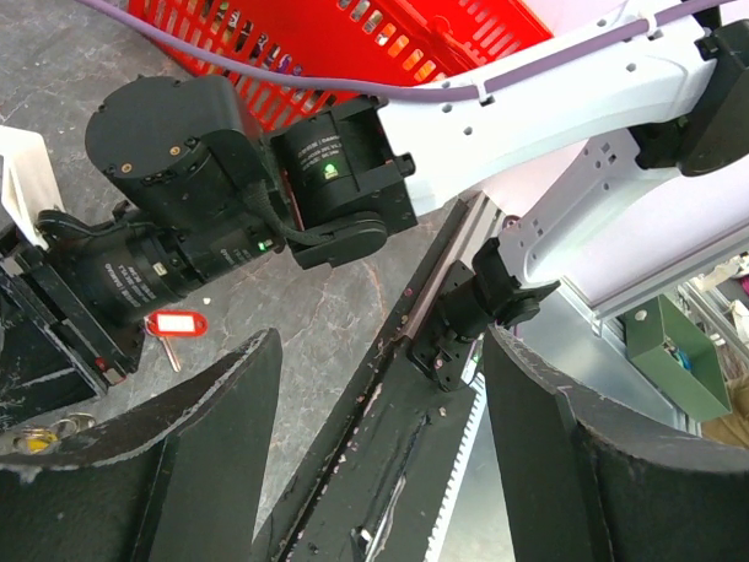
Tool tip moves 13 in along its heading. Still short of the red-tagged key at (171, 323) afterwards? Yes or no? no
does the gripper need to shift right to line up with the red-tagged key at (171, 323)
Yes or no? no
